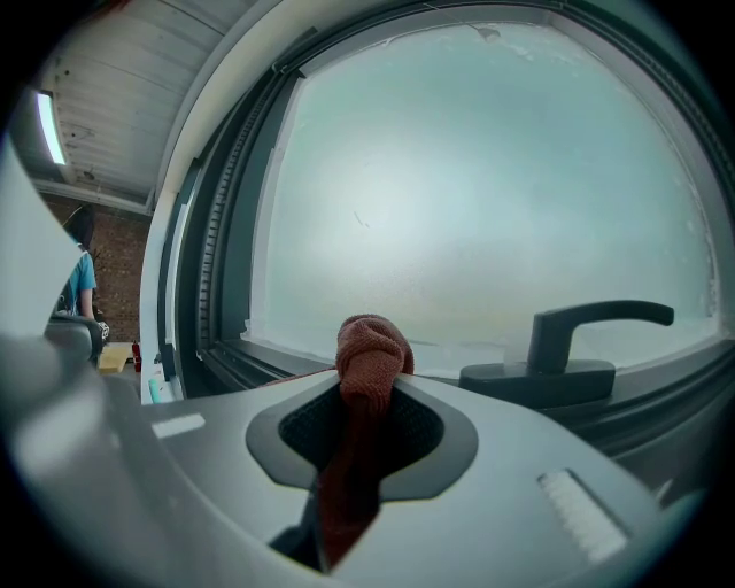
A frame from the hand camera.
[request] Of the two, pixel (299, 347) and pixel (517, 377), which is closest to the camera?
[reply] pixel (517, 377)
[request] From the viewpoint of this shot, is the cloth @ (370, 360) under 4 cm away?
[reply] no
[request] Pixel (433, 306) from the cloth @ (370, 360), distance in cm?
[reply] 8.3
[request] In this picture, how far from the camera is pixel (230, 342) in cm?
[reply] 22.5
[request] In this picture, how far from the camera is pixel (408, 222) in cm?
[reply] 15.8
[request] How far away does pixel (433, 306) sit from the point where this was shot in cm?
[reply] 14.3
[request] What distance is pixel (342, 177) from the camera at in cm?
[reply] 19.9
